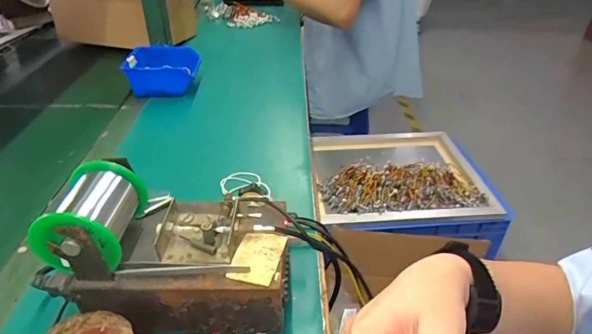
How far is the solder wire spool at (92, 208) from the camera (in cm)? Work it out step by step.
Edge pixels: (131, 167), (50, 266)
True size ≈ 10.9 cm
Apparent size = sqrt((131 - 50)^2 + (266 - 167)^2) = 128 px
Focal length ≈ 400 px
Distance = focal length * true size / apparent size = 400 * 10.9 / 128 = 34.1 cm
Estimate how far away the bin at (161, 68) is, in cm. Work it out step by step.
Edge pixels: (120, 67), (199, 67)
True size ≈ 15.9 cm
Apparent size = 199 - 120 = 79 px
Distance = focal length * true size / apparent size = 400 * 15.9 / 79 = 80.5 cm
